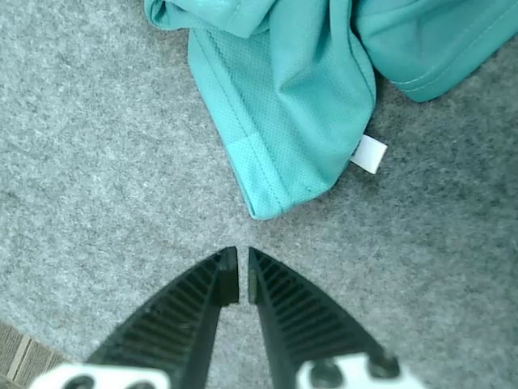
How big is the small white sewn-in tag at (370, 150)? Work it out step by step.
Real size ≈ 1.4 cm
Edge pixels: (361, 168), (376, 139)
Size in the image = √((376 − 361)² + (168 − 139)²) = 33 px
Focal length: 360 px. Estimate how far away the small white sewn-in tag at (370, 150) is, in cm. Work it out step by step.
Distance = focal length × real size ÷ size in the image = 360 × 1.4 ÷ 33 = 15.3 cm
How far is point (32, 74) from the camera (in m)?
0.19
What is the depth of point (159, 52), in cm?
18.0
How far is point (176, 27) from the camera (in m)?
0.17
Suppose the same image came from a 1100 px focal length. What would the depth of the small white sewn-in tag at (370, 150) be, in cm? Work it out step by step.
Distance = focal length × real size ÷ size in the image = 1100 × 1.4 ÷ 33 = 46.7 cm
